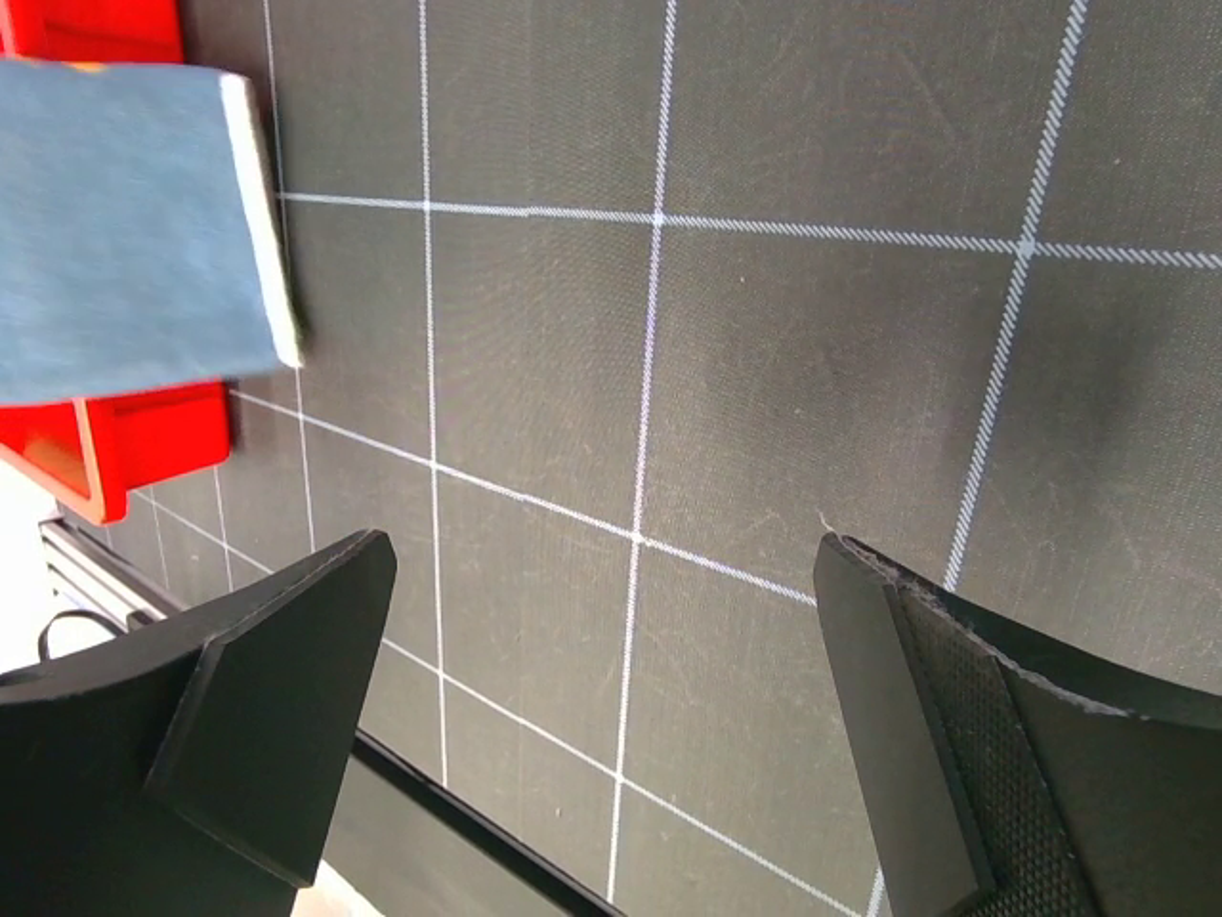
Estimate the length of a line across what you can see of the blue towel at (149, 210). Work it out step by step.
Actual size ≈ 14.0 cm
Edge pixels: (149, 65), (149, 386)
Size in the image = 386 - 65 = 321 px
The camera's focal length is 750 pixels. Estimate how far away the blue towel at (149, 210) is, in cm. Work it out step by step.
Distance from the camera = focal length × actual size / size in the image = 750 × 14.0 / 321 = 32.7 cm
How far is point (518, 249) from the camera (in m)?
0.270
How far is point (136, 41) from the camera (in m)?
0.346
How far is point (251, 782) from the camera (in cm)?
9.4
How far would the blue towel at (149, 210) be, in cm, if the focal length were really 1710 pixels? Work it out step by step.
Distance from the camera = focal length × actual size / size in the image = 1710 × 14.0 / 321 = 74.6 cm
